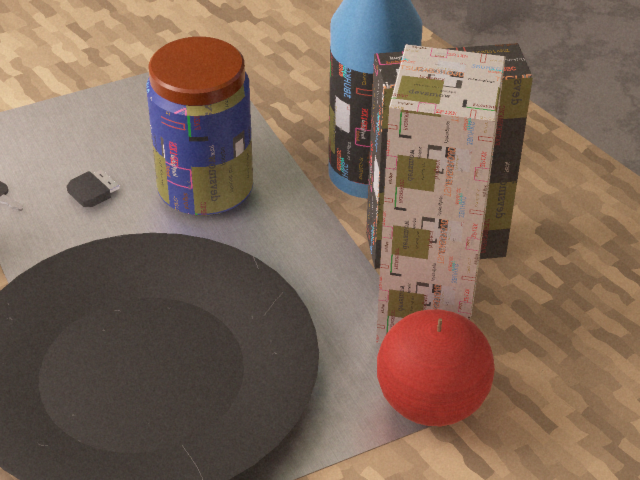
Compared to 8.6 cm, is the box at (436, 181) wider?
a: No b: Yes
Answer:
a
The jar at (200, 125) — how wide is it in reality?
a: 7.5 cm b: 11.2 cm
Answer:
a
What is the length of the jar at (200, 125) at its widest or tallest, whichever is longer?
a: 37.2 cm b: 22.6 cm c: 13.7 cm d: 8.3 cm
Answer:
c
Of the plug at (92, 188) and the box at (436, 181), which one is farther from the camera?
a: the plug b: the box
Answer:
a
